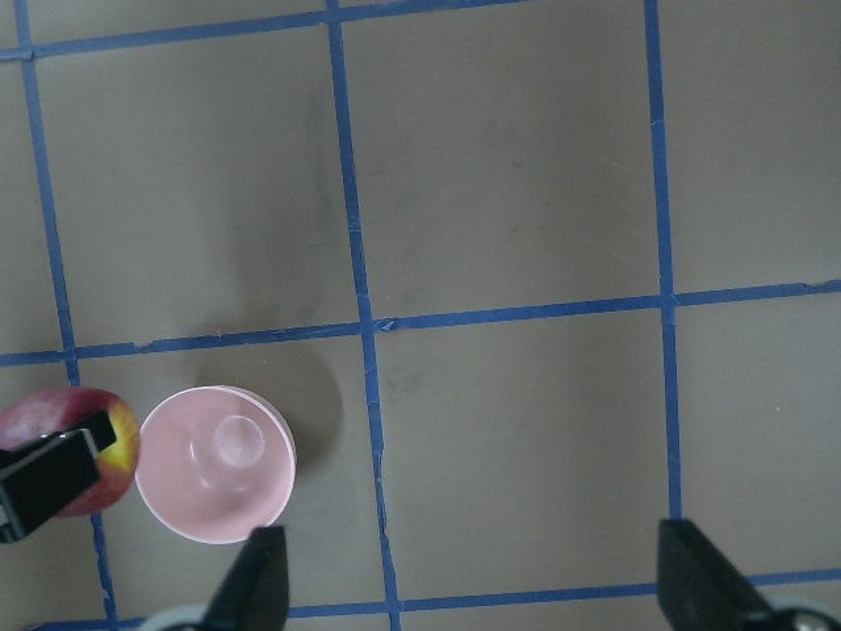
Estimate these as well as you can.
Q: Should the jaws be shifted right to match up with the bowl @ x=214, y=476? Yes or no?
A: no
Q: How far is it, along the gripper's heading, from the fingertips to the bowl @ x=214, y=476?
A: about 333 mm
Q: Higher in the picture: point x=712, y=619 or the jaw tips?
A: the jaw tips
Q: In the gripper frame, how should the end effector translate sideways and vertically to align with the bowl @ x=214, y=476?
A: left by 187 mm / down by 109 mm
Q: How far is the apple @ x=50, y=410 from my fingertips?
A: about 295 mm
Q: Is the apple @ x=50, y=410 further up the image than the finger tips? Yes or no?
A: yes
